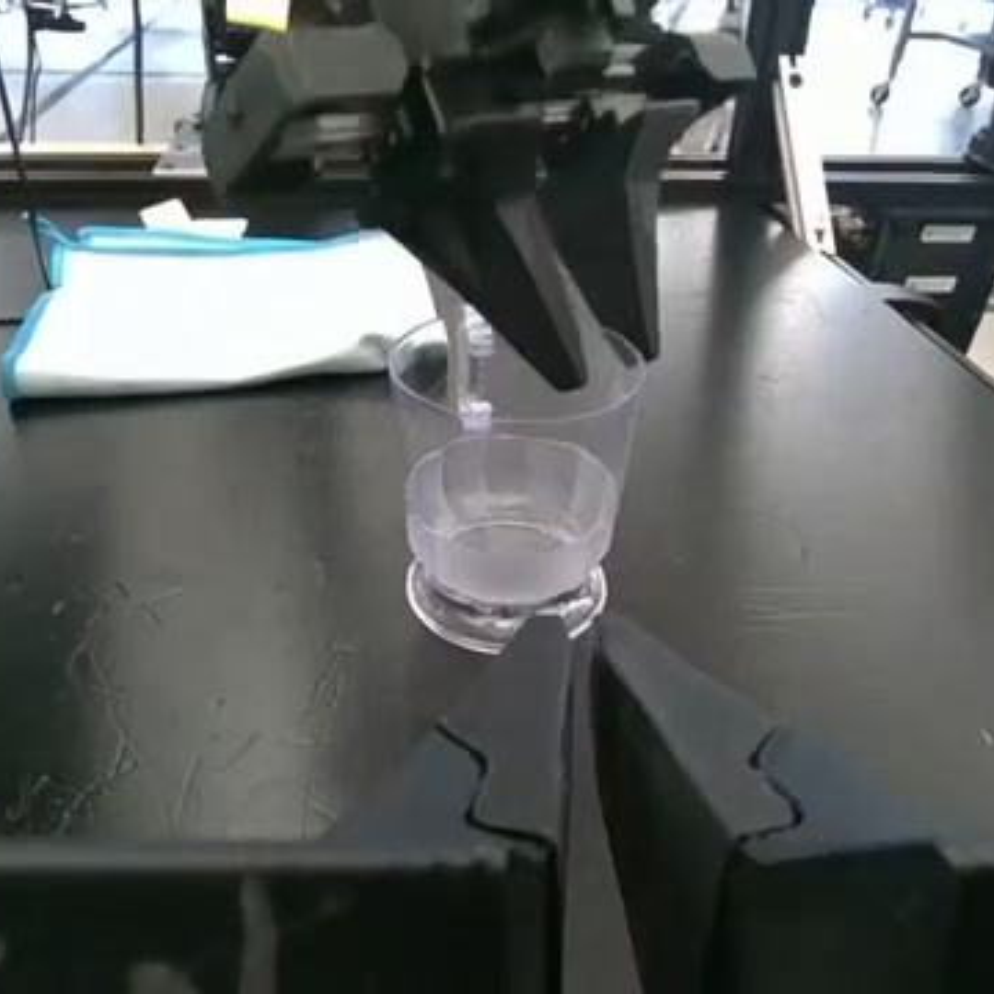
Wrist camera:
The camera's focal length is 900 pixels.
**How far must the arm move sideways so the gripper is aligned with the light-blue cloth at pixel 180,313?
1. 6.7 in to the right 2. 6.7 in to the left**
2

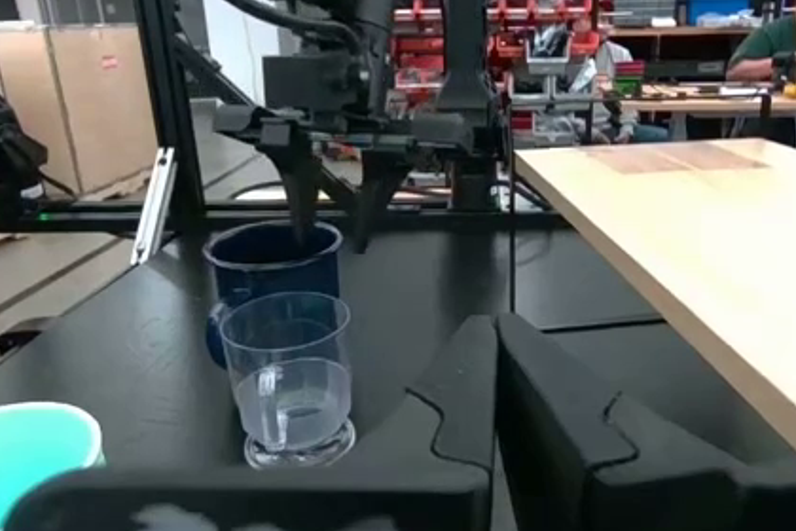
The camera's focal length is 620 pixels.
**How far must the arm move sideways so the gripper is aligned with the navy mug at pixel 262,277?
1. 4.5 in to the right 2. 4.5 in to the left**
2

